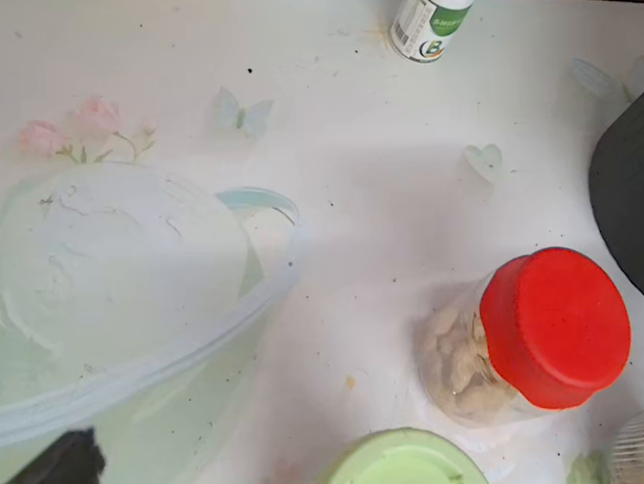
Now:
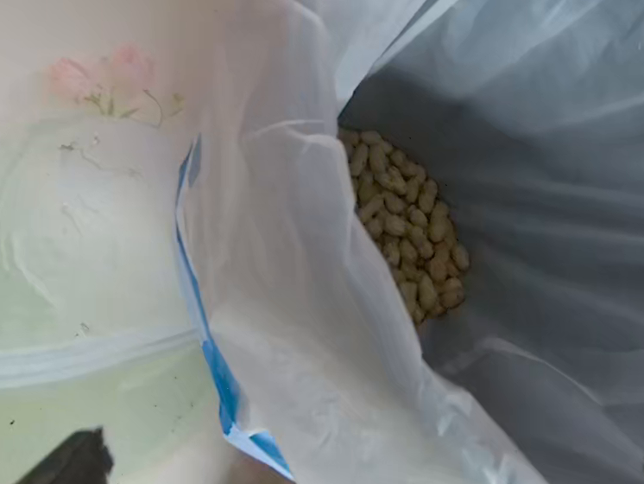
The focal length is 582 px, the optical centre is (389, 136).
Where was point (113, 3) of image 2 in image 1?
[72, 62]
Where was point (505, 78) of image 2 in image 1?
moved
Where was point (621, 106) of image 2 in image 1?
moved
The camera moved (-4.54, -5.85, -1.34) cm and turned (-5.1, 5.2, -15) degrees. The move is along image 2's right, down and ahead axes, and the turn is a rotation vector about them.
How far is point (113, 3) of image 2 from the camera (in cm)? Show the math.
Same point in image 1: (72, 62)
Lens distortion: small, but non-square pixels can throw off triangulation
Depth ≈ 38.4 cm
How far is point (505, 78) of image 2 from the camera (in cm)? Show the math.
Same point in image 1: it moved, so can't triangulate
Depth ≈ 32.9 cm
